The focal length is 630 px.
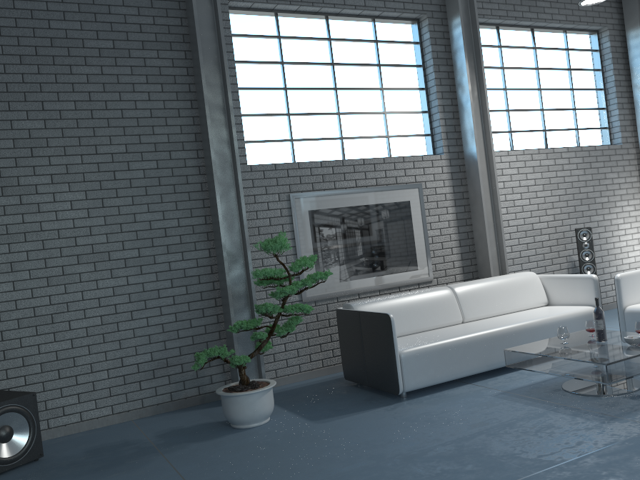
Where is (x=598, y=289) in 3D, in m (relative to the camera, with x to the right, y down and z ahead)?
(2.49, 0.44, 5.62)

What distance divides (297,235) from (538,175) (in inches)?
123

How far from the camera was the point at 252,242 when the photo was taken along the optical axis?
5.68 m

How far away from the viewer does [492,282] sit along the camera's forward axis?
234 inches

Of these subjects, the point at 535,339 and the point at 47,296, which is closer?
the point at 47,296

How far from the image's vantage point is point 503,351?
5098mm

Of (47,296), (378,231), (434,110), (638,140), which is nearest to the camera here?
(47,296)

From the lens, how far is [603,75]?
26.4 ft

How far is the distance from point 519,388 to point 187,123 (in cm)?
345

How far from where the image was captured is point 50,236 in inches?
195

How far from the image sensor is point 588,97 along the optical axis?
7.96 m

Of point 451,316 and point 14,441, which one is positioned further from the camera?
point 451,316

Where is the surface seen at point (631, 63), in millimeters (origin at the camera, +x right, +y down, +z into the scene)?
(3905, -2214, 7872)

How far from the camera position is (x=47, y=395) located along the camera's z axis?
4880 mm

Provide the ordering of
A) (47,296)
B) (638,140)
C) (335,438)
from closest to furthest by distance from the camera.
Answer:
1. (335,438)
2. (47,296)
3. (638,140)

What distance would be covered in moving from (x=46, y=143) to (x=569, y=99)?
6.03m

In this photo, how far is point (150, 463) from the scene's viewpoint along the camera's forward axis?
156 inches

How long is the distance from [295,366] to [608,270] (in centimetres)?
426

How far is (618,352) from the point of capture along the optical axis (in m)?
4.09

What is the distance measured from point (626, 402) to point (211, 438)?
2730 millimetres

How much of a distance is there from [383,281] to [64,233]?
294 cm

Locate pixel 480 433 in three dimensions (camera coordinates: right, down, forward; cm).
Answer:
(95, 115, 375)
